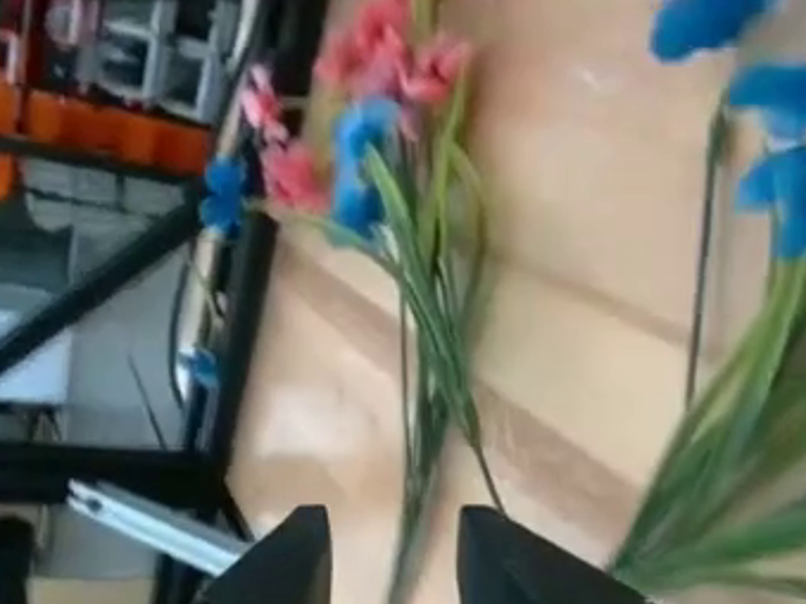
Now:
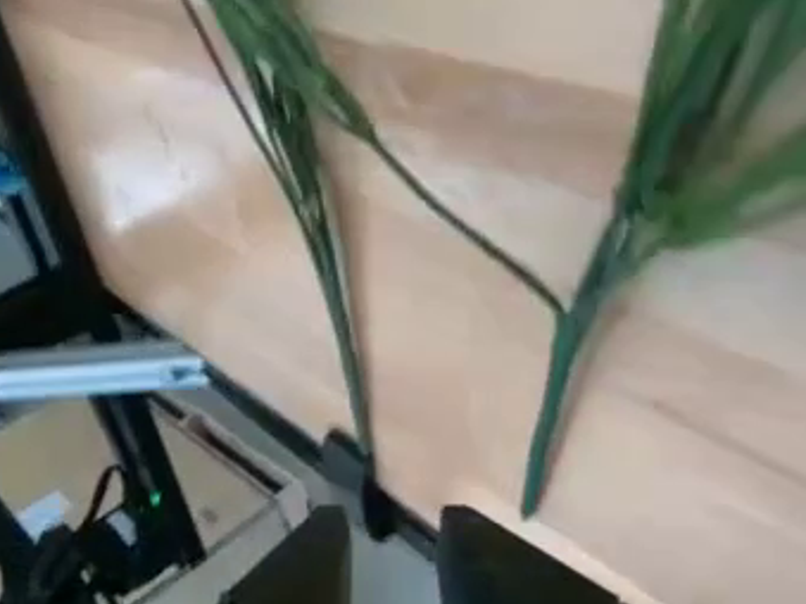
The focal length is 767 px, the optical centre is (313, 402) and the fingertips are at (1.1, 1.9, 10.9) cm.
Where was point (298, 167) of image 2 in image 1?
[423, 453]
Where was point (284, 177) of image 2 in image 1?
[410, 457]
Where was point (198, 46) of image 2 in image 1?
[397, 354]
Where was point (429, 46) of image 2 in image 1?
[543, 419]
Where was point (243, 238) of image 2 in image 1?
[358, 493]
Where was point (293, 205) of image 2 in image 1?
[405, 478]
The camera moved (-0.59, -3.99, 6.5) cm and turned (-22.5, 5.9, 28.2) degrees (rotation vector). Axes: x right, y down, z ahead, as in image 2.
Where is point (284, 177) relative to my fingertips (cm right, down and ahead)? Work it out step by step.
In image 1: (410, 457)
Lens distortion: small
Corrected for the turn = (410, 457) rotated by (22.5, -5.9, -28.2) degrees = (275, 123)
Shift in y = 123 - 177 = -54 px
Pixels from centre = 123 - 402 = -279 px
Depth = (focal length · move down - pixels from centre · move ahead) / shift = (767 · (-3.99) - (-279) · 6.5) / (-54) = (-3060.33 - (-1813.5)) / (-54) = -1246.83 / (-54) = 23.1 cm
Right of the camera = (x - centre x) · depth / focal length = (284 - 313) · 23.1 / 767 = -0.9 cm
Down from the camera = (y - centre y) · depth / focal length = (177 - 402) · 23.1 / 767 = -6.8 cm
Offset = (right, down, depth) - fingertips = (-0.9, -6.8, 23.1) - (1.1, 1.9, 10.9) = (-2.0, -8.7, 12.2) cm
Is that point where the fingertips would close? no
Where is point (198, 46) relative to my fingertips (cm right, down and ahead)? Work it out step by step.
In image 1: (397, 354)
Lens distortion: small, but the parallax is too slight for a reliable depth
Depth by eye ≈ 24.8 cm
Right of the camera = (x - centre x) · depth / focal length = (198 - 313) · 24.8 / 767 = -3.7 cm
Down from the camera = (y - centre y) · depth / focal length = (46 - 402) · 24.8 / 767 = -11.5 cm
Offset = (right, down, depth) - fingertips = (-3.7, -11.5, 24.8) - (1.1, 1.9, 10.9) = (-4.8, -13.4, 13.9) cm
Is that point where the fingertips would close? no
